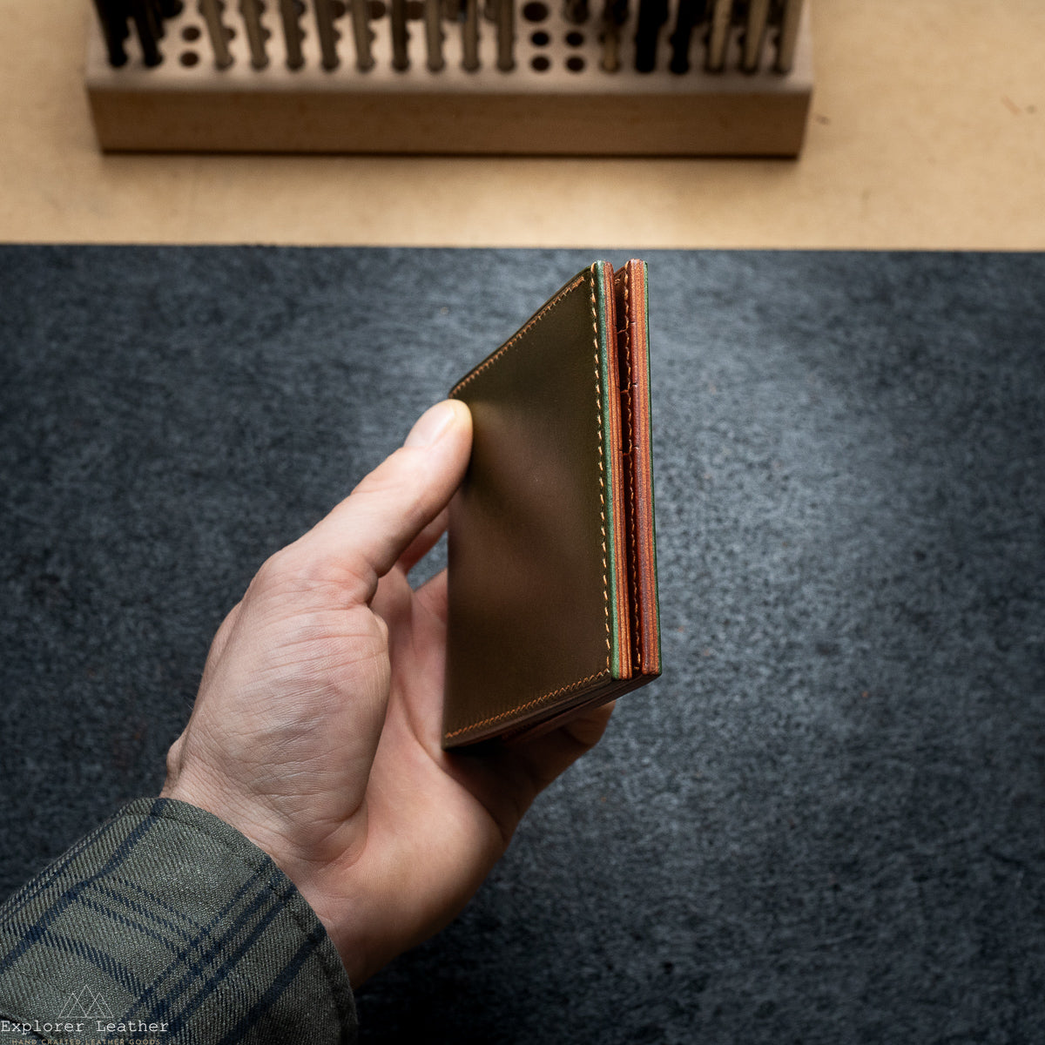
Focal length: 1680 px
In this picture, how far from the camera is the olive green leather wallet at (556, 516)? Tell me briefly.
0.421 m or so.
